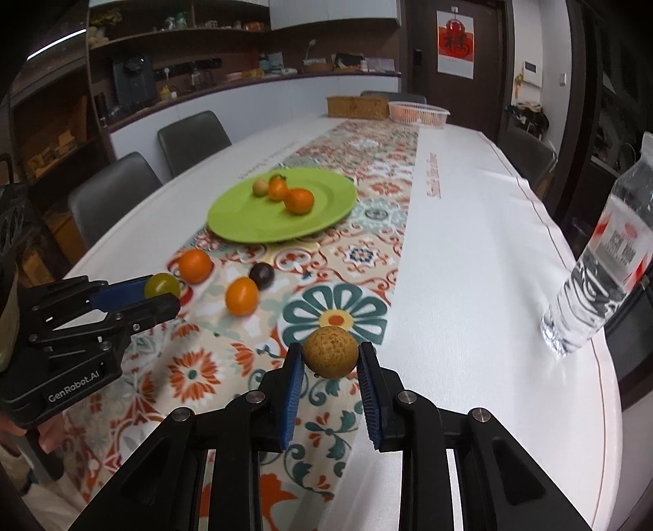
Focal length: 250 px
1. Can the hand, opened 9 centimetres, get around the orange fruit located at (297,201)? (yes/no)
yes
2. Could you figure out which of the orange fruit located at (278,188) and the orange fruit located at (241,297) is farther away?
the orange fruit located at (278,188)
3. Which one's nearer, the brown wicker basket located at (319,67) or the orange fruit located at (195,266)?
the orange fruit
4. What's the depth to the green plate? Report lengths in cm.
33.8 centimetres
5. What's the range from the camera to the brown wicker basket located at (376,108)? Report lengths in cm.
82.5 centimetres
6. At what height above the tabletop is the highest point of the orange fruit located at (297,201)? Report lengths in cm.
3.7 centimetres
